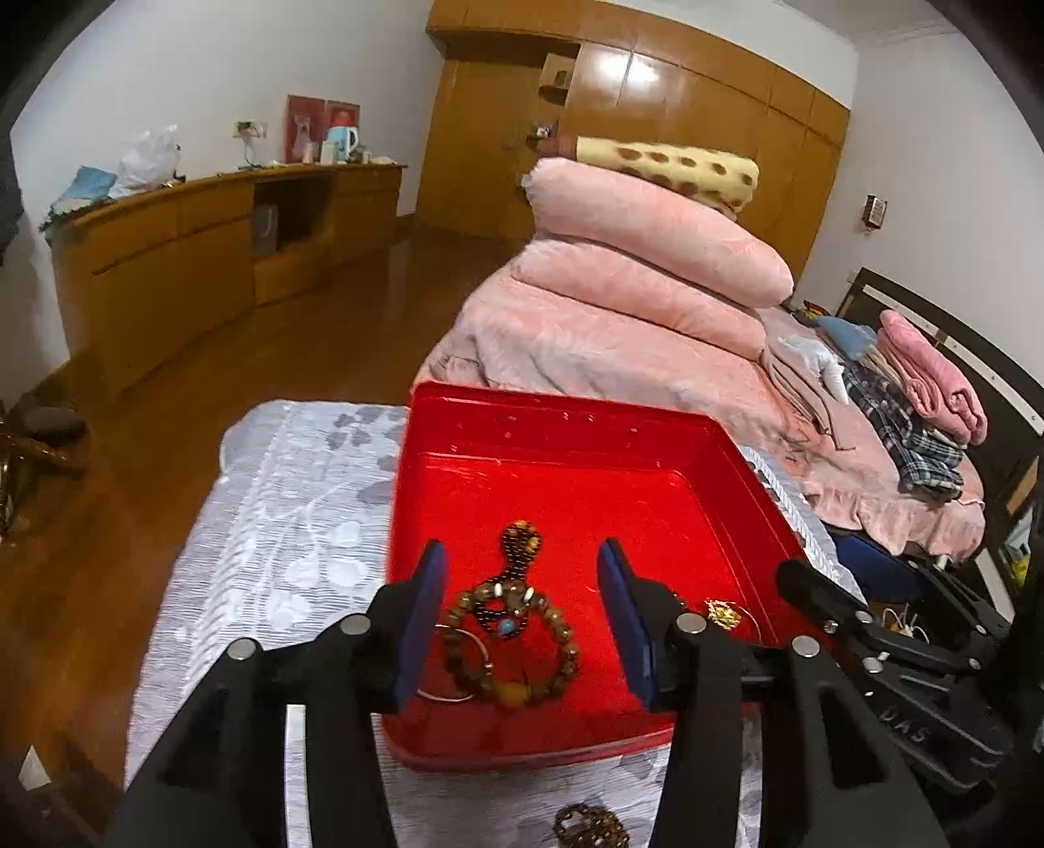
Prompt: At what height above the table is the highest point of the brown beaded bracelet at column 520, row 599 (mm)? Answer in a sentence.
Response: Measured up from the table, the highest point of the brown beaded bracelet at column 520, row 599 is at 20 mm.

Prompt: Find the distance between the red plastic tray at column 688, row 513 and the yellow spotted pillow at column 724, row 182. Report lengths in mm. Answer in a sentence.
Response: The straight-line distance between the red plastic tray at column 688, row 513 and the yellow spotted pillow at column 724, row 182 is 815 mm.

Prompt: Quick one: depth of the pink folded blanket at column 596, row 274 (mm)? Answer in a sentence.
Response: The camera sees the pink folded blanket at column 596, row 274 at a depth of 798 mm.

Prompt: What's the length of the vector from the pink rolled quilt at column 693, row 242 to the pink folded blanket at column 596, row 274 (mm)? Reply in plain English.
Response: Straight-line distance, the pink rolled quilt at column 693, row 242 to the pink folded blanket at column 596, row 274: 228 mm.

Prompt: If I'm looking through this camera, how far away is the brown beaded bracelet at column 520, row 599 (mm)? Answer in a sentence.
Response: The distance from the camera to the brown beaded bracelet at column 520, row 599 is 206 mm.

